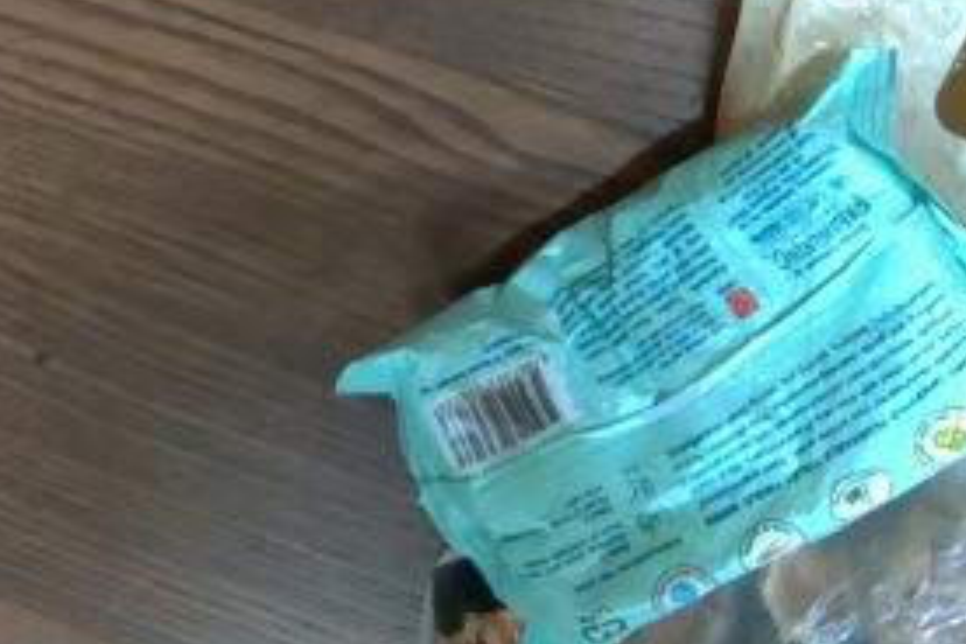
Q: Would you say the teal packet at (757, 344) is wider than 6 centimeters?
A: yep
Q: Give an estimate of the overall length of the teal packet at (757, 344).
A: 11.3 centimeters
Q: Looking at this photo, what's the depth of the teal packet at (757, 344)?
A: 21.4 centimeters
